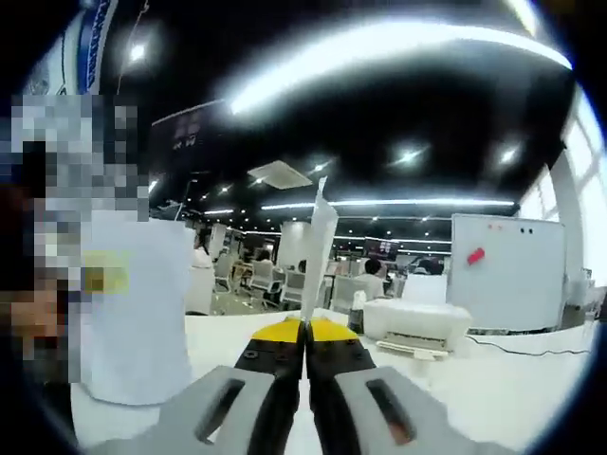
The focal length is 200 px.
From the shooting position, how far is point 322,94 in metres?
1.909

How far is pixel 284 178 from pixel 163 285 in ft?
11.558

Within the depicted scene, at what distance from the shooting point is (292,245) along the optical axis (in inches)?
221.00

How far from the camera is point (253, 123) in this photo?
8.425 ft

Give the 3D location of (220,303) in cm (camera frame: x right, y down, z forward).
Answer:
(-150.4, 132.4, 318.9)

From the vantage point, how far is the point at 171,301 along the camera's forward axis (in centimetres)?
20.8

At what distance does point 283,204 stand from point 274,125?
307.6 centimetres

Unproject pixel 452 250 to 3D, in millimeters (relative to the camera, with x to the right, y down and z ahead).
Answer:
(753, 104, 803)

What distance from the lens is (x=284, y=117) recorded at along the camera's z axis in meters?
2.387

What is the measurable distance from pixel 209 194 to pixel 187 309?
4.261 m

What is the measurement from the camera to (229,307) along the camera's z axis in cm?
311.9

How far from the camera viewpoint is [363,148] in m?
2.744

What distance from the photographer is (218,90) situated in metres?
1.881

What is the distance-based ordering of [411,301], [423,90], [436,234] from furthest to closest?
[436,234] > [423,90] > [411,301]

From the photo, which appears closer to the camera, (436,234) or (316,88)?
(316,88)

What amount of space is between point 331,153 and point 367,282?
2.074 meters

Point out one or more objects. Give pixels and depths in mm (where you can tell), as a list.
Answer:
- white printer (417, 323): 566 mm
- whiteboard (507, 275)

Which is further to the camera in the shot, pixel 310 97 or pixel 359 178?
pixel 359 178
